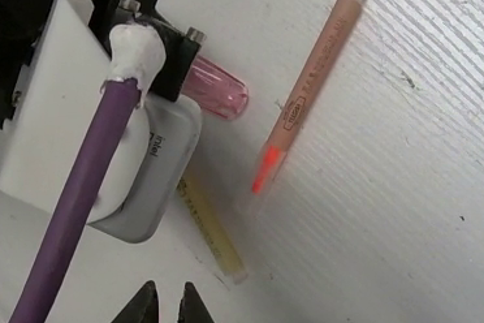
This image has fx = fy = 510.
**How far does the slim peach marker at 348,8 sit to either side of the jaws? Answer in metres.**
0.078 to the right

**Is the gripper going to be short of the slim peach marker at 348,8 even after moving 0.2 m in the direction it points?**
no

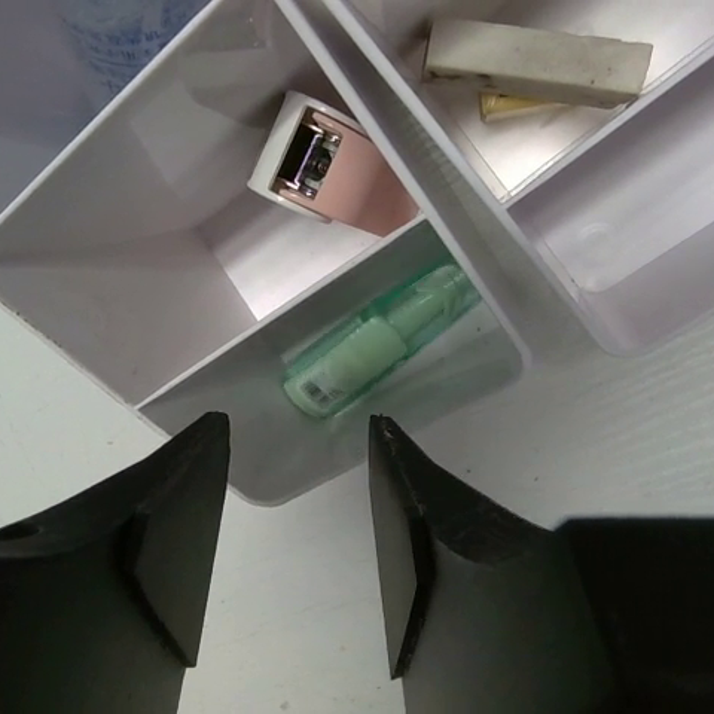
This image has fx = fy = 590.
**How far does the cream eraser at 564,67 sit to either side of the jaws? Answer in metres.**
0.066 to the right

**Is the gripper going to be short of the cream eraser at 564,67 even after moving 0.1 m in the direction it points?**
no

